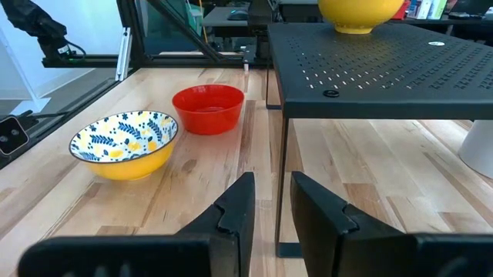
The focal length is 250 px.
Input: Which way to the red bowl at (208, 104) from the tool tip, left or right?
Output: left
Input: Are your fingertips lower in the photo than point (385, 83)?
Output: yes
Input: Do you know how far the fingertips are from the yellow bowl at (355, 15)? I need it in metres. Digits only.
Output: 0.293
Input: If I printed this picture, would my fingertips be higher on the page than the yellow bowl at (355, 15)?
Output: no
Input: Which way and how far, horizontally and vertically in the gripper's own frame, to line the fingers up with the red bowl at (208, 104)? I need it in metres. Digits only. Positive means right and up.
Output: (-0.089, -0.046)
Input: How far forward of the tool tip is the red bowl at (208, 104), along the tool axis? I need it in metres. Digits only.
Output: 0.364
